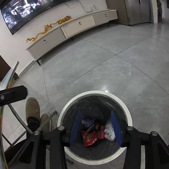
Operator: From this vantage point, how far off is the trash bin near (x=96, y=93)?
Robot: 290 mm
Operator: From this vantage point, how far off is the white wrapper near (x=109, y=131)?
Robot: 314 mm
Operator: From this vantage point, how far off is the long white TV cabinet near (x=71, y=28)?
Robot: 1174 mm
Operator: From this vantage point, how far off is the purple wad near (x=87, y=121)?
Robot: 376 mm
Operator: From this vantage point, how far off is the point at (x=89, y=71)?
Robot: 753 mm
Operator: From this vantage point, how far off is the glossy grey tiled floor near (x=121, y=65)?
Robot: 673 mm
